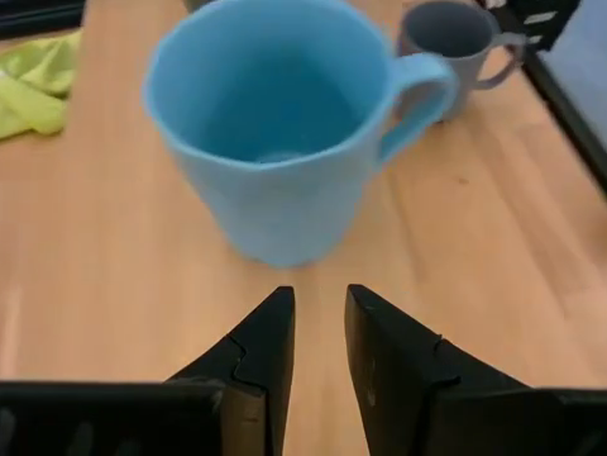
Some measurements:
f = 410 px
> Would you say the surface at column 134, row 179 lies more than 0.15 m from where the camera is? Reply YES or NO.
YES
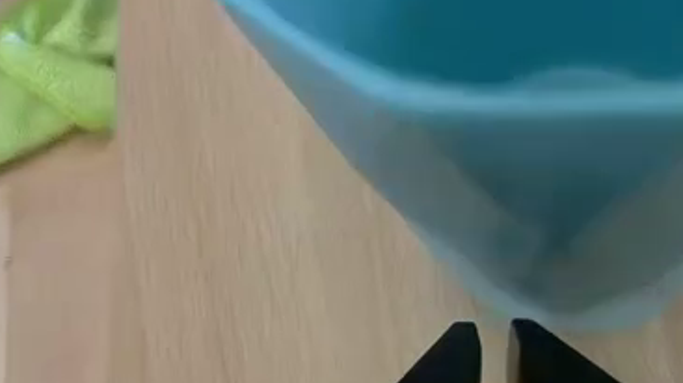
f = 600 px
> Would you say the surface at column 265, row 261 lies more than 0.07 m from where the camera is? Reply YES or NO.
YES
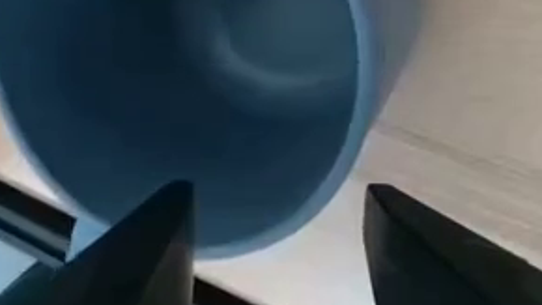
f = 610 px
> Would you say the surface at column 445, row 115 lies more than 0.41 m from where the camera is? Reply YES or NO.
NO
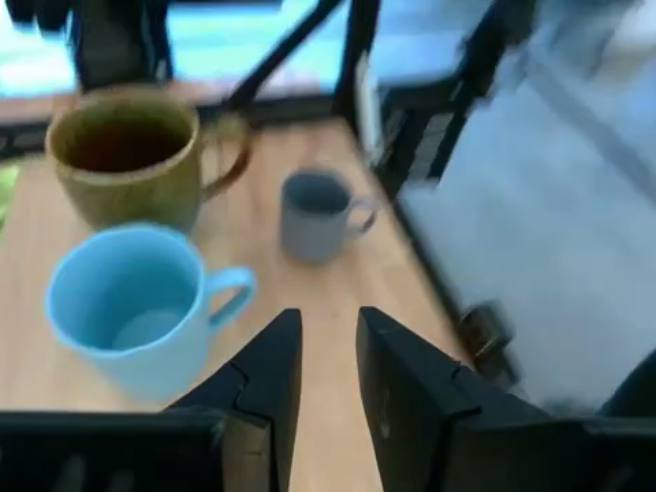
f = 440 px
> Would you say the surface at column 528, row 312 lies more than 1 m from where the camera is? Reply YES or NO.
YES
